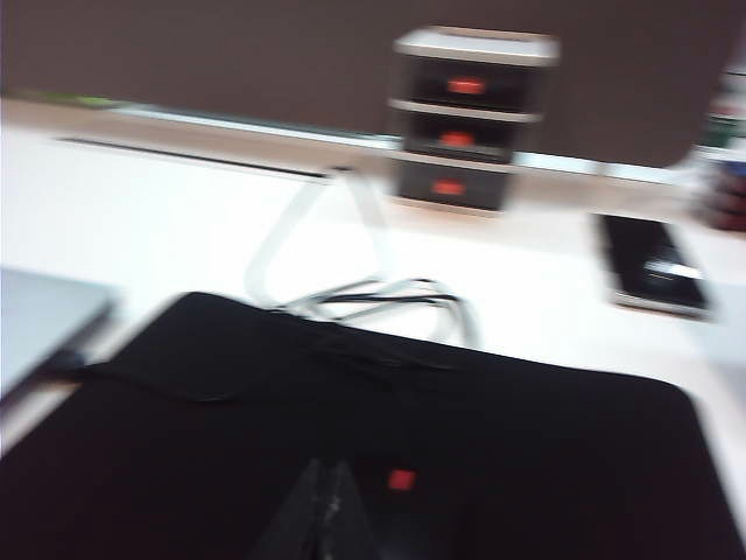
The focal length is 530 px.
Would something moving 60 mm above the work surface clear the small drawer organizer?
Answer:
no
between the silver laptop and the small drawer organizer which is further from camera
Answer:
It would be the small drawer organizer.
